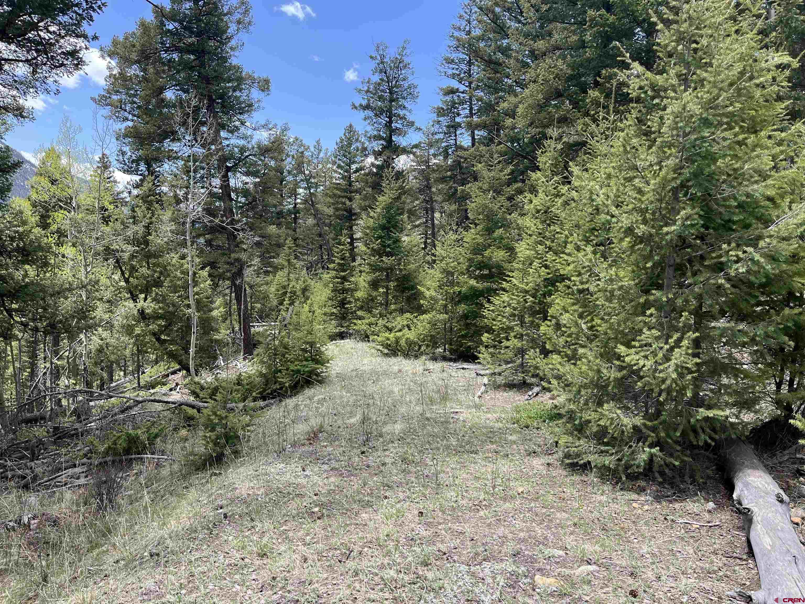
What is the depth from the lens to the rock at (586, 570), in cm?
363.7
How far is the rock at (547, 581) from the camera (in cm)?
349.2
